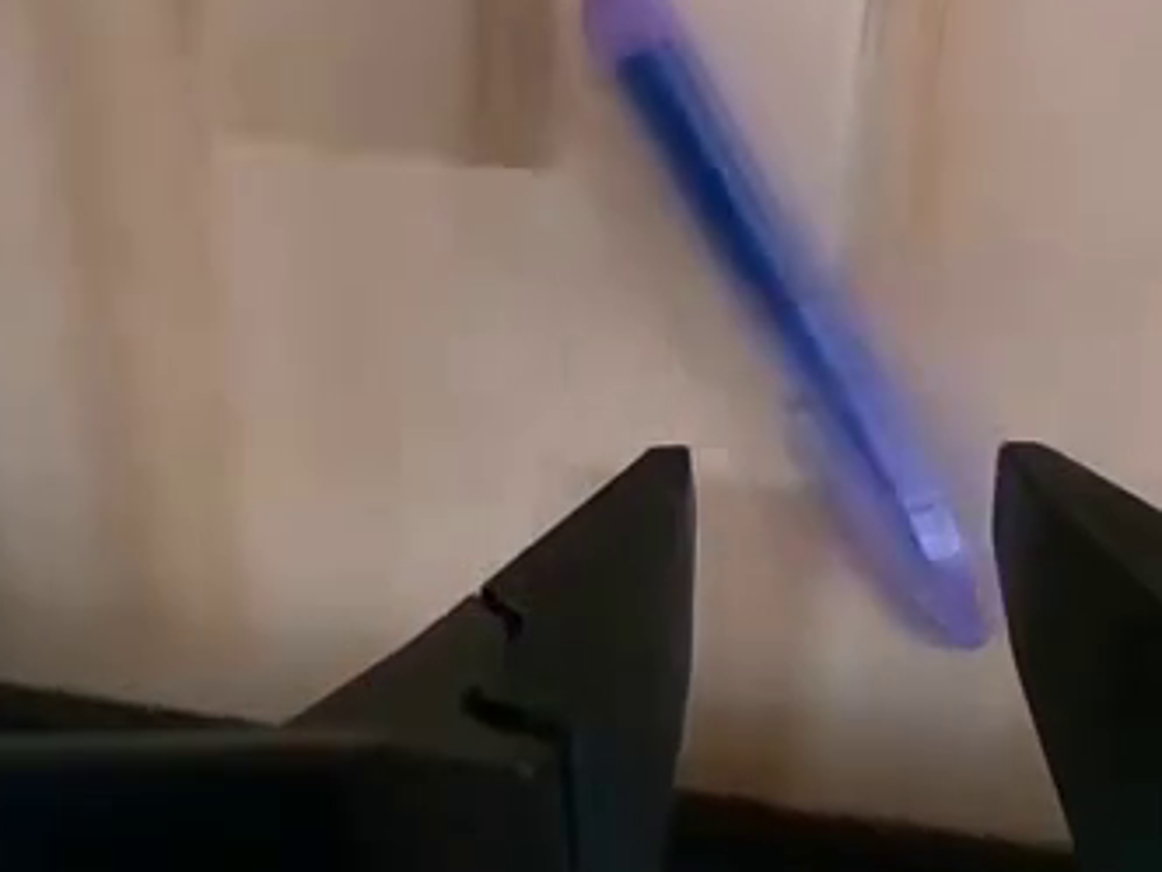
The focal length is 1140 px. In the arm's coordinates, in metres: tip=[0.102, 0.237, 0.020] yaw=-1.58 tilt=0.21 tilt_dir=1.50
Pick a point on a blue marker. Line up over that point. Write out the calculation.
Blue marker: pixel (764, 295)
Where the gripper would land: (901, 330)
Offset right in the picture: about -0.018 m
Offset up in the picture: about 0.004 m
Picture right, in the arm's axes = (cos(yaw), sin(yaw)) = (cos(-1.58), sin(-1.58)) = (-0.009, -1.000)
Picture up, in the arm's axes = (-sin(yaw), cos(yaw)) = (1.000, -0.009)
Move = offset right * picture right + offset up * picture up = -0.018 * (-0.009, -1.000) + 0.004 * (1.000, -0.009) = (0.004, 0.018) m
Target = tip + move = (0.102, 0.237) + (0.004, 0.018) = (0.106, 0.255) m
Length of the move = sqrt(0.004^2 + 0.018^2) = 0.018 m
Already lined up (within 0.02 m)? 0.018 < 0.02, so yes
